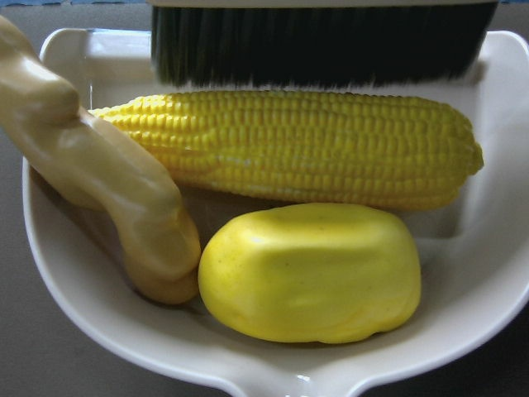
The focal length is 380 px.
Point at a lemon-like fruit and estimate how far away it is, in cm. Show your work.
Pixel: (327, 273)
Opposite edges: (199, 273), (420, 273)
Apparent size = 420 - 199 = 221 px
Actual size ≈ 8.7 cm
Distance = focal length × actual size / apparent size = 380 × 8.7 / 221 = 15.0 cm
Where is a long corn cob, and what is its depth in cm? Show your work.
Pixel: (384, 152)
Opposite edges: (283, 199), (289, 92)
Apparent size = √((289 - 283)² + (199 - 92)²) = 107 px
Actual size ≈ 4.5 cm
Distance = focal length × actual size / apparent size = 380 × 4.5 / 107 = 16.0 cm
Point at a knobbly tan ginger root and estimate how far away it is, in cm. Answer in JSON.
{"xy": [97, 169], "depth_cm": 13.8}
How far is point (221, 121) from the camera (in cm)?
15.7
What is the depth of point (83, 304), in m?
0.147
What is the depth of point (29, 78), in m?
0.131
